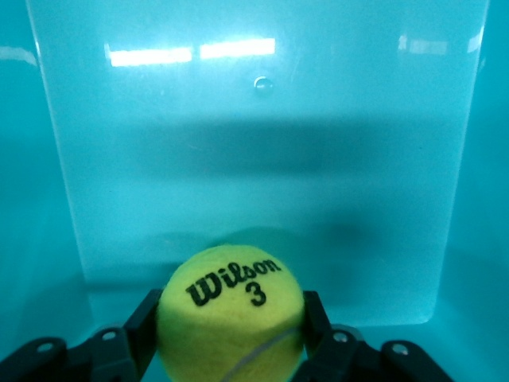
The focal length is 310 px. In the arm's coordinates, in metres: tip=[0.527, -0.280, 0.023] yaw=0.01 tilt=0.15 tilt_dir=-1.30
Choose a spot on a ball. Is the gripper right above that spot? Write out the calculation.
Ball: at (231, 314)
Spot straight below the gripper: (236, 281)
Gap right in the picture ≈ -0.001 m
Gap up in the picture ≈ 0.026 m (measured in the arm's xy plane; from this camera angle, the point appears below the landing spot)
Picture right, in the arm's axes = (cos(yaw), sin(yaw)) = (cos(0.01), sin(0.01)) = (1.000, 0.010)
Picture up, in the arm's axes = (-sin(yaw), cos(yaw)) = (-0.010, 1.000)
Move = gap right × picture right + gap up × picture up = -0.001 × (1.000, 0.010) + 0.026 × (-0.010, 1.000) = (-0.001, 0.026) m
Target = tip + move = (0.527, -0.280) + (-0.001, 0.026) = (0.526, -0.254) m
Length of the move = √((-0.001)² + 0.026²) = 0.026 m
Lined up (within 0.02 m)? 0.026 ≥ 0.02, so no
